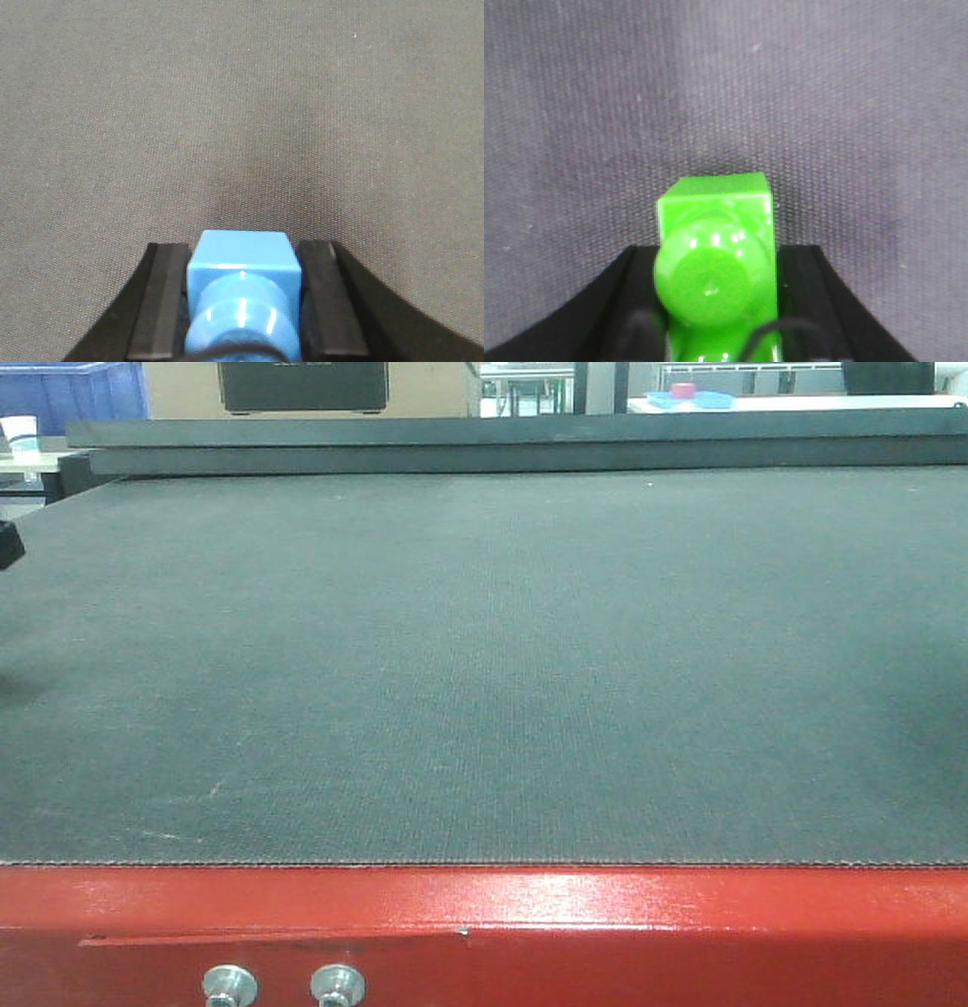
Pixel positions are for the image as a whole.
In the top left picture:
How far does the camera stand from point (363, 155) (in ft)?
0.946

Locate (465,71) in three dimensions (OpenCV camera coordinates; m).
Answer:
(0.185, -0.081, 0.311)

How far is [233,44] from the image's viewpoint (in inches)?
13.00

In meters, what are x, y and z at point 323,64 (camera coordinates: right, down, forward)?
(0.069, -0.089, 0.319)

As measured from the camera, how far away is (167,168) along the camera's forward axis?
293 millimetres

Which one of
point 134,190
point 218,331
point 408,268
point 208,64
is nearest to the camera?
point 218,331

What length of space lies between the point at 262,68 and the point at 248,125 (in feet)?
0.178

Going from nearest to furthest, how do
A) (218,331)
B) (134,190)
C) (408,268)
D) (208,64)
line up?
(218,331)
(408,268)
(134,190)
(208,64)

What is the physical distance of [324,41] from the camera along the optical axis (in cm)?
32.7

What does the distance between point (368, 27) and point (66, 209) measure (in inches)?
11.52

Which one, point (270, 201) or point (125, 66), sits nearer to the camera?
point (270, 201)

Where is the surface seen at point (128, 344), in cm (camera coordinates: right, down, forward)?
(-2.1, 3.3, 7.0)

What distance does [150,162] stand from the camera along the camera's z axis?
0.295m

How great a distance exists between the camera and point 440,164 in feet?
0.929

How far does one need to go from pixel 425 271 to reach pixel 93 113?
0.916ft

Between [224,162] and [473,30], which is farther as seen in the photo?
[473,30]

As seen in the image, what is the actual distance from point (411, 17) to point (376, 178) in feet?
0.522

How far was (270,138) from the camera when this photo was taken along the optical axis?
0.297 m

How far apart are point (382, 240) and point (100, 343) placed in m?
0.233

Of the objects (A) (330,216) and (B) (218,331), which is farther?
(A) (330,216)

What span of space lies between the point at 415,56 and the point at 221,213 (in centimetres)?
21.0

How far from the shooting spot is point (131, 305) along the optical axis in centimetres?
8.2

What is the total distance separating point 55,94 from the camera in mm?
321
